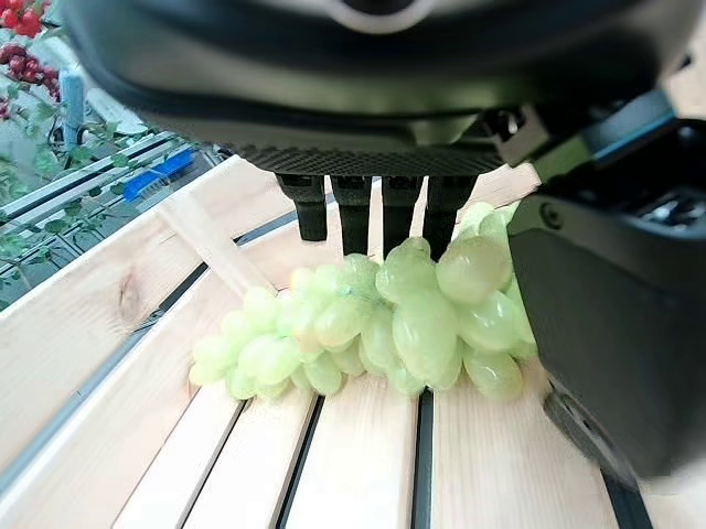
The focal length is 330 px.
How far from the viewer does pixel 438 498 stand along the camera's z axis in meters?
0.13

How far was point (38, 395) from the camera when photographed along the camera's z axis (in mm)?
193

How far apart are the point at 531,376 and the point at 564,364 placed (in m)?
0.07

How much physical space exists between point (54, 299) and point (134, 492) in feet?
0.44

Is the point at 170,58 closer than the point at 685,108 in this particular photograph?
Yes

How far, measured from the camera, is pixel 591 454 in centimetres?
9.4

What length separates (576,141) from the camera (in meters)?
0.05

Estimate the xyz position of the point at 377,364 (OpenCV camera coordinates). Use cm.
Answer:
(0.4, 4.3, 16.1)

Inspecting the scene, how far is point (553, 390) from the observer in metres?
0.10

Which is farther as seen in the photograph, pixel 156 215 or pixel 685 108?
pixel 156 215

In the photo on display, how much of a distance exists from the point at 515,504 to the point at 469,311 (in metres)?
0.07

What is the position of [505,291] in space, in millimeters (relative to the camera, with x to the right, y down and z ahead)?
(54, 7, 132)

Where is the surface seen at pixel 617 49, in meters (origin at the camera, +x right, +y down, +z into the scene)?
(0.033, -0.030, 0.044)

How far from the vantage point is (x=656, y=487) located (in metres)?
0.07

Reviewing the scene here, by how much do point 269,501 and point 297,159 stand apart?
0.16 m

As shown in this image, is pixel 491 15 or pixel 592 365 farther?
pixel 592 365

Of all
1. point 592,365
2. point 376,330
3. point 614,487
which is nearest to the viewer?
point 592,365

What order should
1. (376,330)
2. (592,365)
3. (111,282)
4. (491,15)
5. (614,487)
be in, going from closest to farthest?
(491,15) < (592,365) < (614,487) < (376,330) < (111,282)

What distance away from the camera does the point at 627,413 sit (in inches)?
2.62

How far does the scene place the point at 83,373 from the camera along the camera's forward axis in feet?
0.71

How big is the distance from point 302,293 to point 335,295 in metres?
0.02

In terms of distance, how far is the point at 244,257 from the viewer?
0.34 meters

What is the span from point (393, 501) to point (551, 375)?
0.286ft
